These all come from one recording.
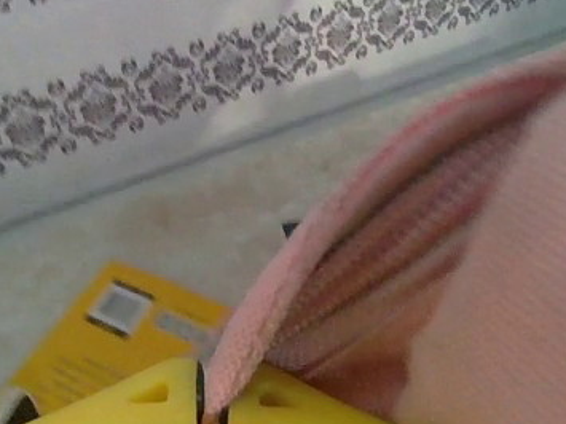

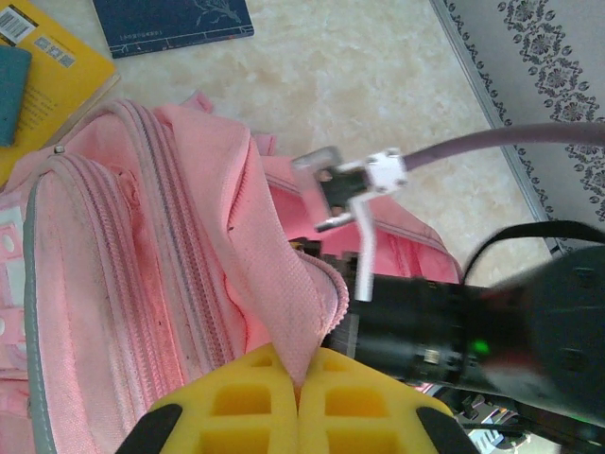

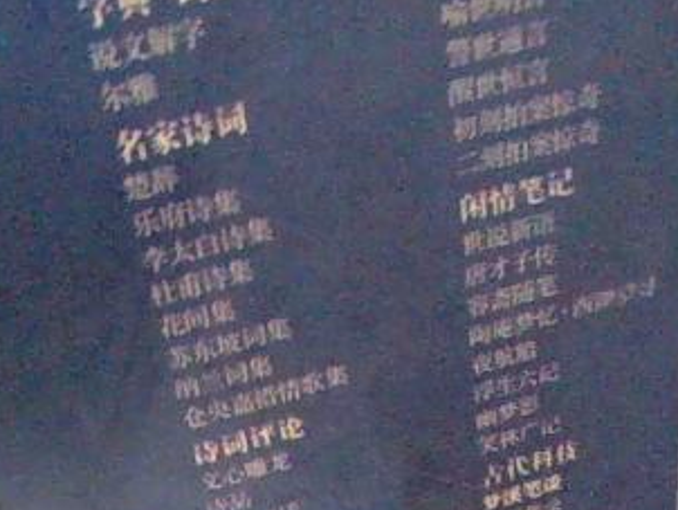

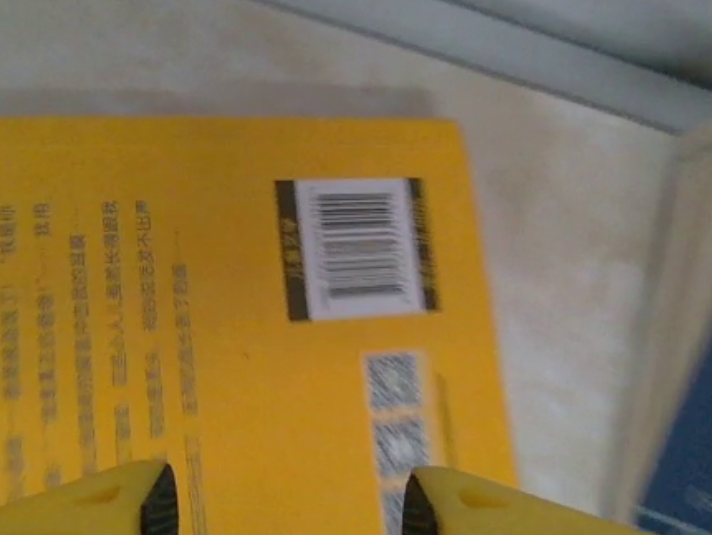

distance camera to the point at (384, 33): 19.5 centimeters
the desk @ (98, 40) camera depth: 16.2 centimeters
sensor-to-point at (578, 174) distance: 21.2 centimeters
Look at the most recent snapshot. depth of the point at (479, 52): 20.7 centimeters
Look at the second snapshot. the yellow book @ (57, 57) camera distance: 41.8 centimeters
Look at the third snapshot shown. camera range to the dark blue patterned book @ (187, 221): 7.8 centimeters
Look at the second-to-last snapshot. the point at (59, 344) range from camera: 7.7 centimeters
